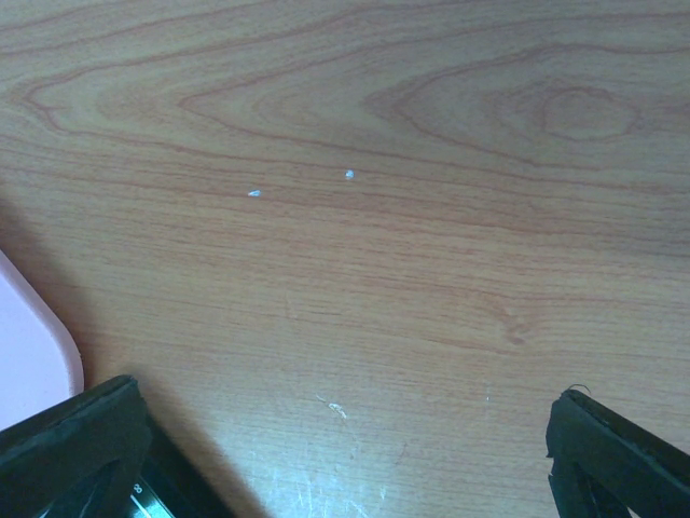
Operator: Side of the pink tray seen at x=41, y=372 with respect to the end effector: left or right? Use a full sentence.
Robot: To center on the pink tray seen at x=41, y=372, the arm must translate left.
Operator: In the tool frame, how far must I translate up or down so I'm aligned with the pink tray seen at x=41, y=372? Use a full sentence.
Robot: For the arm to point straight at the pink tray seen at x=41, y=372, its up/down shift in the end effector's frame is 4 cm down.
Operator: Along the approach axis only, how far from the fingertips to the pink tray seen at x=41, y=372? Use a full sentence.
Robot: The approach-axis offset between the TCP and the pink tray seen at x=41, y=372 is 6 cm.
